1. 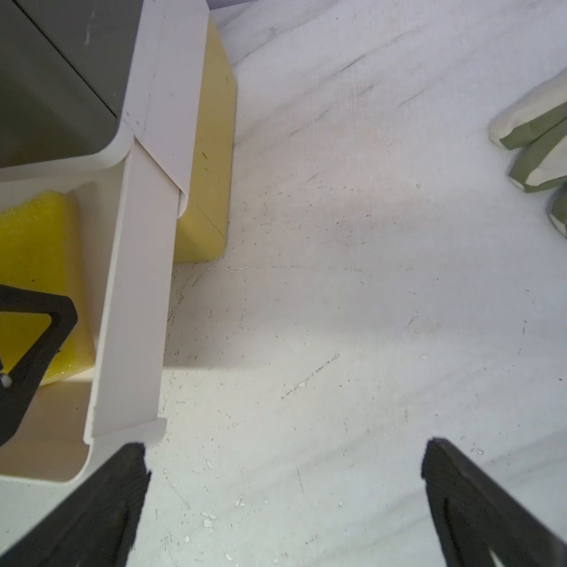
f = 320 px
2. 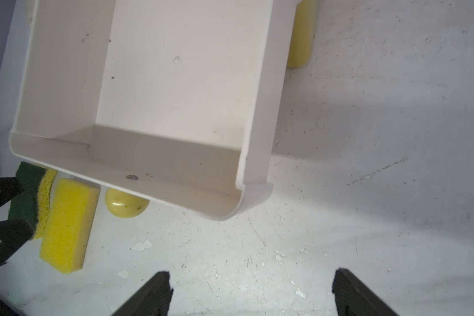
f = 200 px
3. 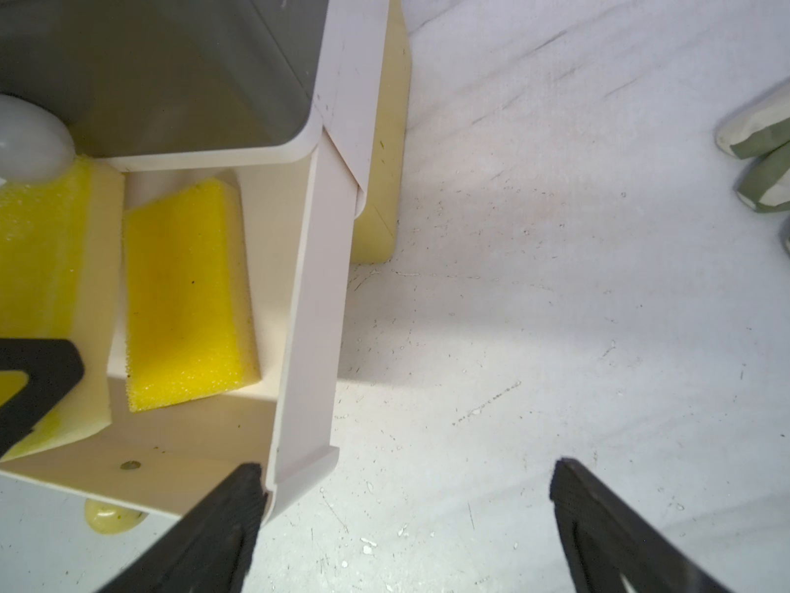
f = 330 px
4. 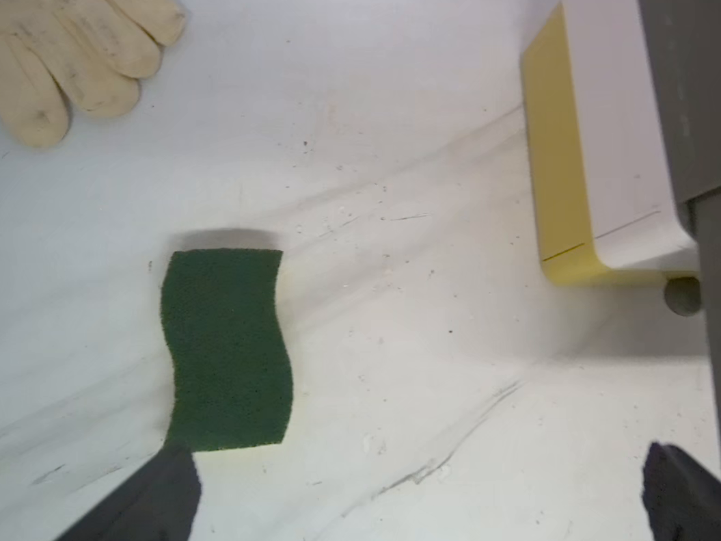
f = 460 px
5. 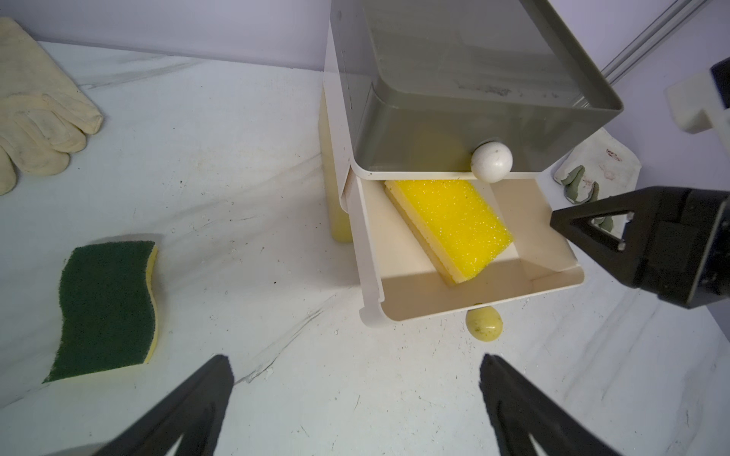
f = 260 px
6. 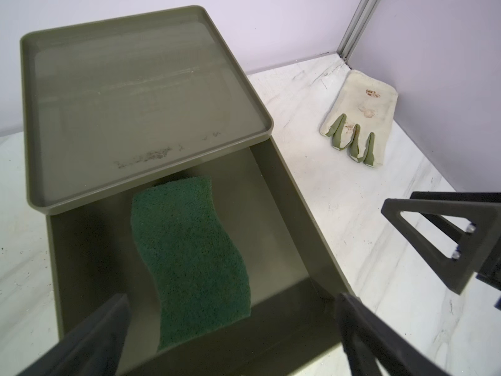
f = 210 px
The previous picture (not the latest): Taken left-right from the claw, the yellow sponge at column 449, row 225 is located 8.3 cm to the right.
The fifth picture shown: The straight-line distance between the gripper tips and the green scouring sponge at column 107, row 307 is 26.9 cm.
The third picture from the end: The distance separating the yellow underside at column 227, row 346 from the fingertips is 22.1 cm.
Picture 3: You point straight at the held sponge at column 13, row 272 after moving 15.2 cm to the left and 3.6 cm up.
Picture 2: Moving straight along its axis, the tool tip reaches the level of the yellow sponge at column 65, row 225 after 15.4 cm.
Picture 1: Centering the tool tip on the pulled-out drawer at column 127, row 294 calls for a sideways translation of 8.0 cm to the left.
